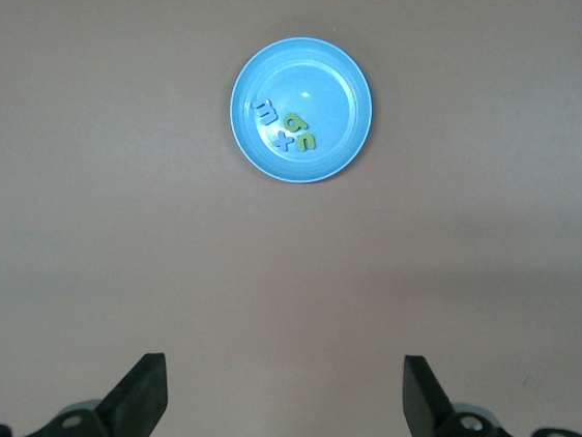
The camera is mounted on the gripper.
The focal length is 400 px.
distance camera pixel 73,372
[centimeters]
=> 66.7
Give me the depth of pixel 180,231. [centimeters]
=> 62.4
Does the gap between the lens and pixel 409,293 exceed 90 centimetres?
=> no
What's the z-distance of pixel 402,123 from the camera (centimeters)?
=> 57.5
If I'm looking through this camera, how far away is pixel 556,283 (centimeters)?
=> 57.2
